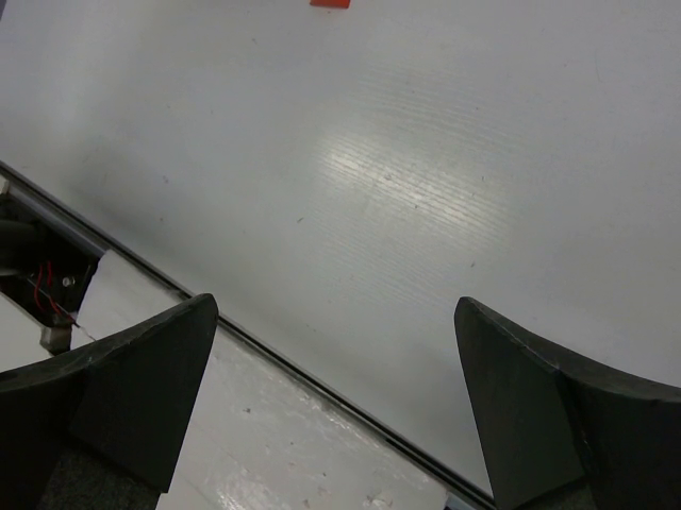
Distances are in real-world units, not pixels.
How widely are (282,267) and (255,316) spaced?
0.165ft

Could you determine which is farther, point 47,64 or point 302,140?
point 47,64

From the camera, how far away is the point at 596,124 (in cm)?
26.7

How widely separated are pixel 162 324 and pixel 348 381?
0.776ft

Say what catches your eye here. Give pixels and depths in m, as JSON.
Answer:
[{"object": "metal strip", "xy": [320, 388], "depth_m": 0.339}]

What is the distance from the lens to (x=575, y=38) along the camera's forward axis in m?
0.275

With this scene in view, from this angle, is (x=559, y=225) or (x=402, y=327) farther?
(x=402, y=327)

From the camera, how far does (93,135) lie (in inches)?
18.36

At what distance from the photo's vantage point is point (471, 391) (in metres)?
0.129

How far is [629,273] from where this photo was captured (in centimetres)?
25.5

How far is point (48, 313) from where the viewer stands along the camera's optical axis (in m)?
0.482

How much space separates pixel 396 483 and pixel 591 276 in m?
0.199

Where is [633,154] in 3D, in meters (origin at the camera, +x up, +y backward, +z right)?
(0.061, -0.257, 0.177)

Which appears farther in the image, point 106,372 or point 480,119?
point 480,119

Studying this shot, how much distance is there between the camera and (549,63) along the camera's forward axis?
11.03 inches

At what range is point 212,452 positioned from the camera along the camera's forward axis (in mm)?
370

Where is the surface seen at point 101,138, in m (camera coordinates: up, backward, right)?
(0.126, -0.460, -0.276)

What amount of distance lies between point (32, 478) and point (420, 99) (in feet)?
1.015
